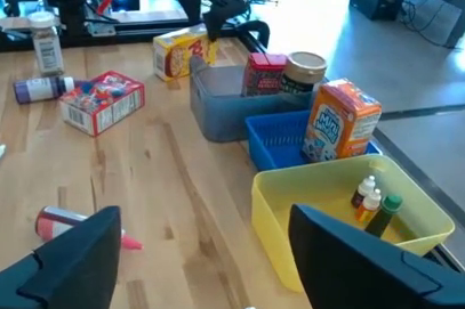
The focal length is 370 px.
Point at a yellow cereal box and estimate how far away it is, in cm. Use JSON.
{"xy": [182, 43], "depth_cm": 66.0}
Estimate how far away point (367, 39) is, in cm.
298.7
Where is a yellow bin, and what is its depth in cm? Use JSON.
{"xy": [319, 185], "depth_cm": 45.7}
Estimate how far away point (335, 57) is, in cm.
271.9
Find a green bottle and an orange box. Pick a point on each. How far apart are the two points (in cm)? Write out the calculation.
Green bottle: at (392, 203), depth ~ 40.6 cm
Orange box: at (346, 111), depth ~ 43.7 cm
Offset across the image ~ 11.2 cm
Depth offset = 43.7 - 40.6 = 3.1 cm
Total distance = sqrt(offset across the image**2 + depth offset**2) = sqrt(11.2**2 + 3.1**2) = 11.6 cm
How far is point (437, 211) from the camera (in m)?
0.393
